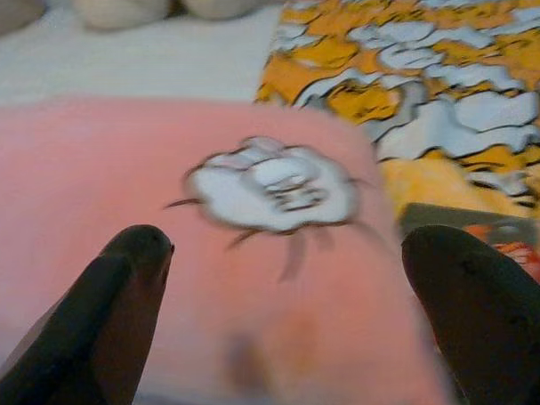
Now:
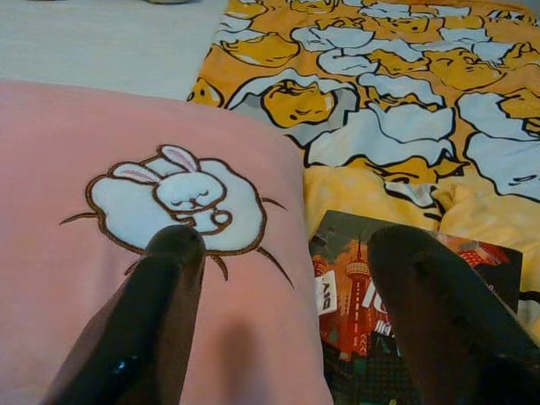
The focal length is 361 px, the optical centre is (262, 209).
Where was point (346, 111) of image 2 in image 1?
[415, 105]
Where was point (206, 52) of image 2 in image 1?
[266, 60]
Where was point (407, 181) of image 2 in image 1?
[491, 170]
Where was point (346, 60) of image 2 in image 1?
[409, 53]
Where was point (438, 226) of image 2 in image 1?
[533, 213]
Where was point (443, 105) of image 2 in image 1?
[522, 89]
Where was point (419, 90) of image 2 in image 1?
[493, 76]
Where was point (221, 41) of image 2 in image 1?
[279, 48]
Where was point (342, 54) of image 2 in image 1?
[404, 49]
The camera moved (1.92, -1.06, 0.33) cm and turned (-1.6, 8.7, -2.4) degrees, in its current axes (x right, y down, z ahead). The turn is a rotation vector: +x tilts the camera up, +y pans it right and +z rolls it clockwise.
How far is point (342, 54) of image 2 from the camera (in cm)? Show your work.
Same point in image 1: (404, 49)
Lens distortion: small
With the camera's turn undone = (404, 49) rotated by (1.6, -8.7, 2.4) degrees = (352, 50)
Parallax in x = 352 - 342 = 10 px
Pixels from centre = 352 - 262 = 90 px
Depth = (focal length * move right - pixels from centre * move ahead) / parallax = (361 * 1.92 - 90 * 0.33) / 10 = (693.12 - 29.7) / 10 = 663.42 / 10 = 66.3 cm
